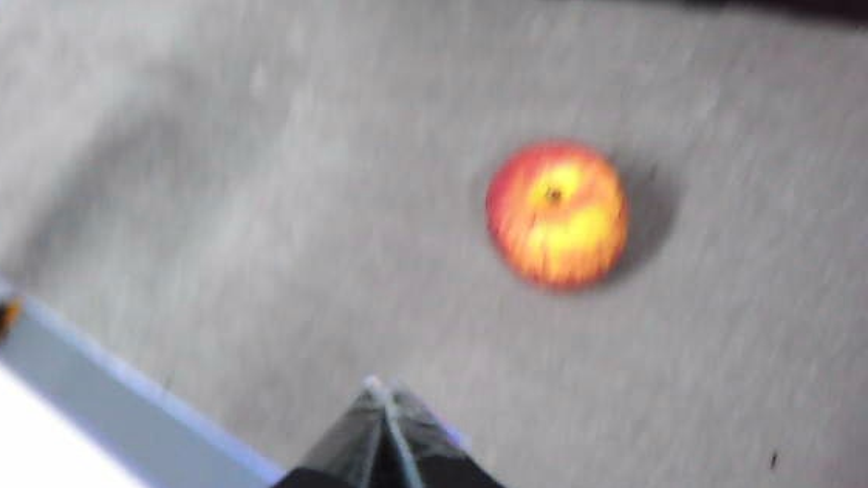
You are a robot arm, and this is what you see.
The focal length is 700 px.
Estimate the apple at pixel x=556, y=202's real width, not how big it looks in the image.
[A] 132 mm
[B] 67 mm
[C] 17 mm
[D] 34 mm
[B] 67 mm

